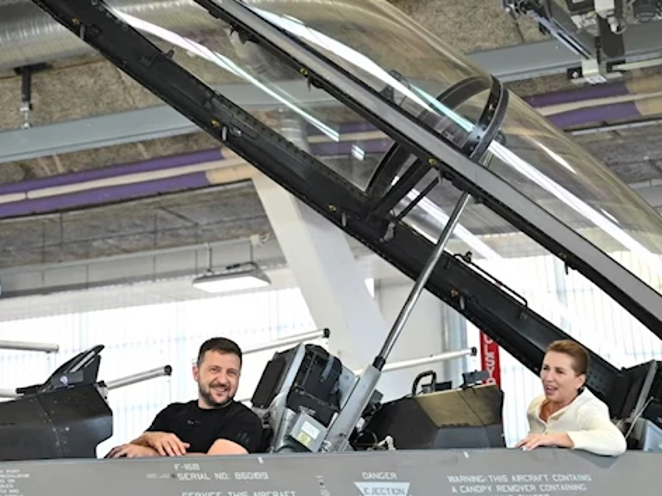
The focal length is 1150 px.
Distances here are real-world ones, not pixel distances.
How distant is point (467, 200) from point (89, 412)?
1233 mm

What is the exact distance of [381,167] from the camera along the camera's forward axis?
361cm

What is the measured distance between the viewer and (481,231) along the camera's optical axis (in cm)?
364

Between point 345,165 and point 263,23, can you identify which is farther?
point 345,165

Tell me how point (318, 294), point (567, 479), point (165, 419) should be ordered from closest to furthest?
point (567, 479), point (165, 419), point (318, 294)

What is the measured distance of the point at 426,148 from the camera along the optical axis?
308 centimetres

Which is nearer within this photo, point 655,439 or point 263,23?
point 263,23

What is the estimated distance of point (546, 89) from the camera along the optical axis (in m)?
7.94

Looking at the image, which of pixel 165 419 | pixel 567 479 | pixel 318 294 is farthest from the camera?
pixel 318 294

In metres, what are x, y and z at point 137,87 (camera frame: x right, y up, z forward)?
(-1.27, 1.05, 7.52)

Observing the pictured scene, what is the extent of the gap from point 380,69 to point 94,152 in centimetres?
634

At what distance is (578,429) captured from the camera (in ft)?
10.9

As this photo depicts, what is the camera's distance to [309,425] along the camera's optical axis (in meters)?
3.47

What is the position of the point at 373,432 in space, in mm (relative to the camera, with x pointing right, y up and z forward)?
(144, -627, 3905)

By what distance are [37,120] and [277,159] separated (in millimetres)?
4775

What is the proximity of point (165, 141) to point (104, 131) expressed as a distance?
5.03 ft

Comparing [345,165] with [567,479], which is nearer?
[567,479]

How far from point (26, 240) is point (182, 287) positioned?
2.05m

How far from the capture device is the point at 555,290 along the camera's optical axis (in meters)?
3.93

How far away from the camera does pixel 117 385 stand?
4.73 m

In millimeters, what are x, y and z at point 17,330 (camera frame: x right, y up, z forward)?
(-4157, -1100, 15168)

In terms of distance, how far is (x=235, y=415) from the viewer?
3375mm

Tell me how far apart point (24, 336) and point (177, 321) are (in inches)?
89.7
